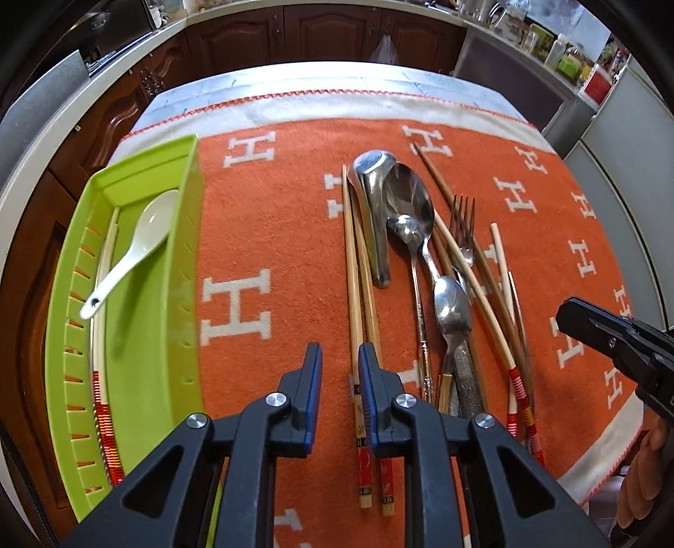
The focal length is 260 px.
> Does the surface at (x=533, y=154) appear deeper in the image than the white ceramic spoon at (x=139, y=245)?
yes
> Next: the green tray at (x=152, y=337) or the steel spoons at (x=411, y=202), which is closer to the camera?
the green tray
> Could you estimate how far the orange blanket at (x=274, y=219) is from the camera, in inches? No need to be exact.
7 inches
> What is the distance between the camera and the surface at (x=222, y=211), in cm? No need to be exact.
18 centimetres
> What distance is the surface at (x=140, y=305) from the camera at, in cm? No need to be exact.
14 centimetres
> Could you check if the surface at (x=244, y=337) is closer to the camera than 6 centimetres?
no
